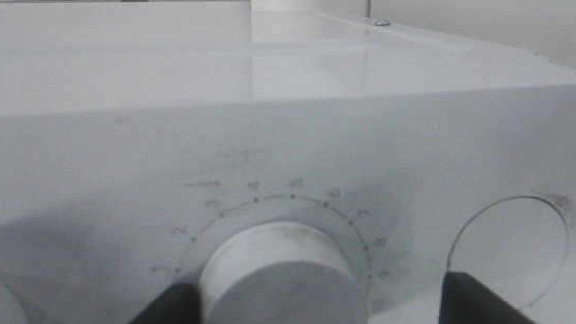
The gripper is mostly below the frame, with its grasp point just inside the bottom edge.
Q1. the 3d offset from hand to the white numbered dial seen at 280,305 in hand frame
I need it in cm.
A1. left: 0.6, then up: 0.9, then back: 0.8

